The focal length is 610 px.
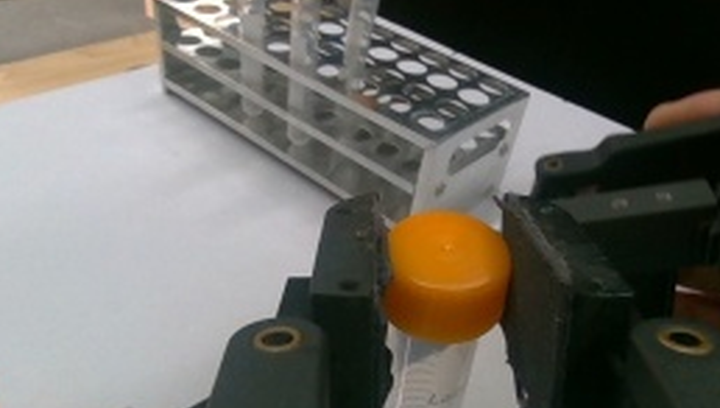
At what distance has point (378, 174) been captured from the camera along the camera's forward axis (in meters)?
0.345

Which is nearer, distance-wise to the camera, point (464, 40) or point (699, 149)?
point (699, 149)

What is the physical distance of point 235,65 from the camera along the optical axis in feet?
1.352

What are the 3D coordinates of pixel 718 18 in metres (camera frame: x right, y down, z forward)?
(0.564, -0.291, 0.946)

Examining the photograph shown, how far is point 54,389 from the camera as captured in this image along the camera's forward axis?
0.253 m

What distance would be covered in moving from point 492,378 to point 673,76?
0.931 metres

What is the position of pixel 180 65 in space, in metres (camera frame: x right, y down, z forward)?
(-0.129, -0.099, 0.445)

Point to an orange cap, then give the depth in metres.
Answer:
(445, 278), 0.088 metres

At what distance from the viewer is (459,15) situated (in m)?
1.352

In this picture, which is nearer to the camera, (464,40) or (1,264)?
(1,264)

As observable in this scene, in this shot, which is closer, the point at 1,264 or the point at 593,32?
the point at 1,264

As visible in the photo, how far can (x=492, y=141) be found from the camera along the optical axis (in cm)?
36.2

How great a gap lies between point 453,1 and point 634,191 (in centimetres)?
128.7

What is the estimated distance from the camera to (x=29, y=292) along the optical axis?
29.6 cm

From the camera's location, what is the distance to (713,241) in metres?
0.139

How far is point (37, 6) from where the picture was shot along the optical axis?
7.566 feet

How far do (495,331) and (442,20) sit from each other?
1.197 metres

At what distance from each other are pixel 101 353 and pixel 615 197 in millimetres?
228
